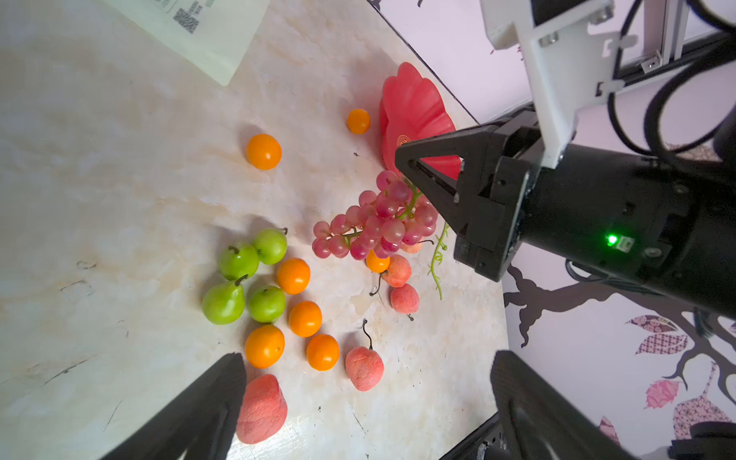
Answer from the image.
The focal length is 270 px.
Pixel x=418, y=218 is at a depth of 22.0 centimeters.
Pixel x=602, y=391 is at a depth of 65.6 centimeters.
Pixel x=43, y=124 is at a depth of 17.0 centimeters.
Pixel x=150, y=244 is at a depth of 20.5 centimeters.
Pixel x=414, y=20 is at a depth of 55.3 centimeters.
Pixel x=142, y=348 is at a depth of 19.6 centimeters.
